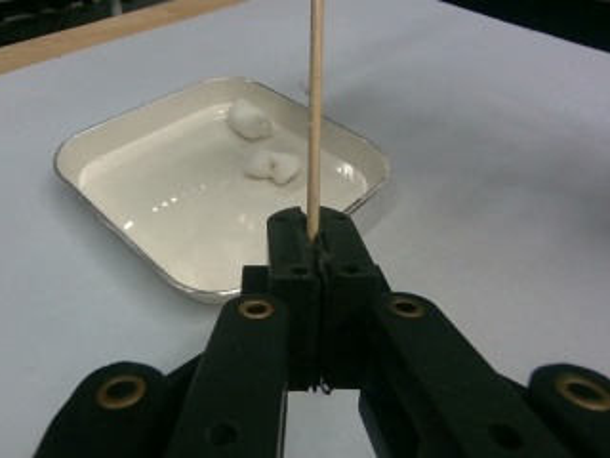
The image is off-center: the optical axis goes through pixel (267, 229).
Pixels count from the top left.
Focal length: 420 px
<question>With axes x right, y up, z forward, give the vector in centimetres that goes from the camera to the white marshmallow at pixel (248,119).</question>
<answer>(-1.2, 7.2, 27.2)</answer>
